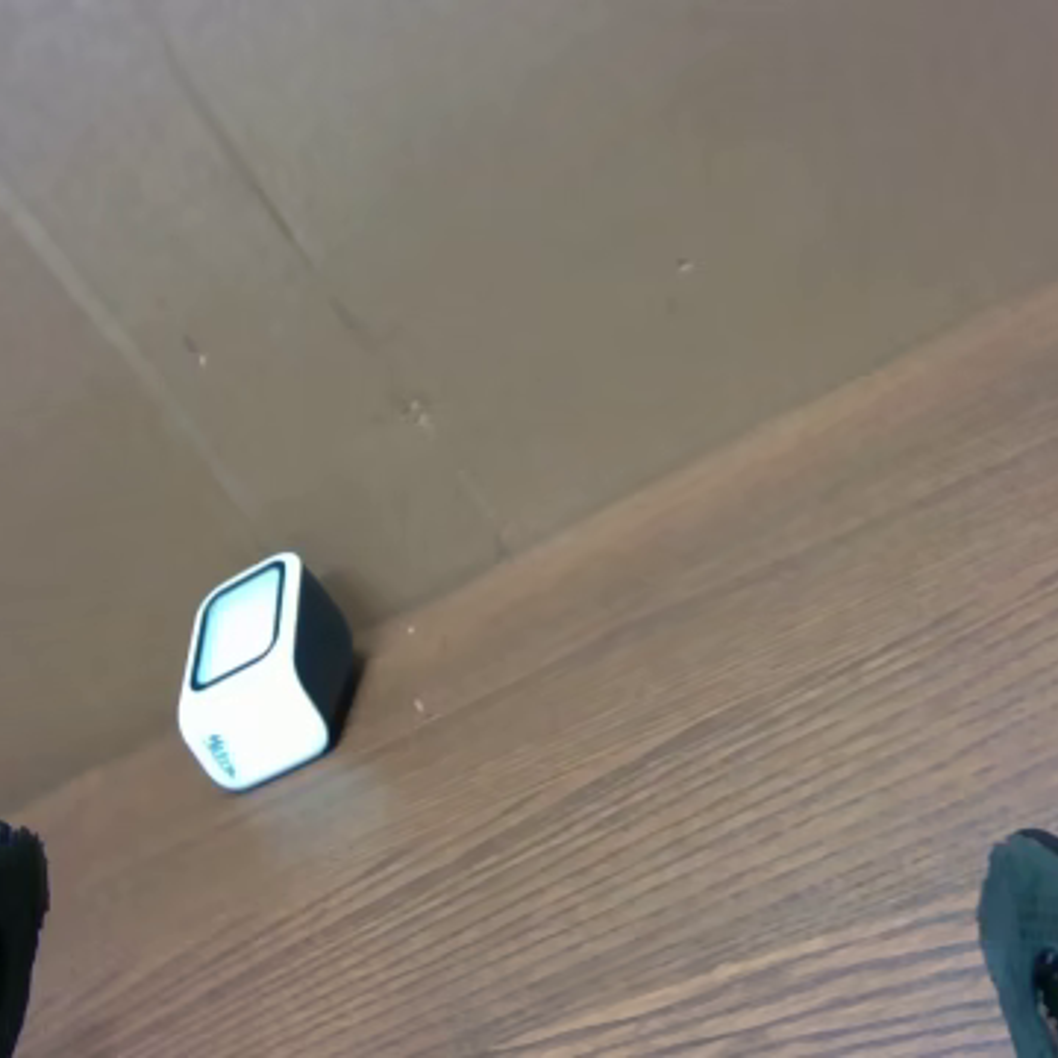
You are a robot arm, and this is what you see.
Operator: Please work out how wide the white scanner is. I need it in cm. A rough figure will do. Number only.
Robot: 12
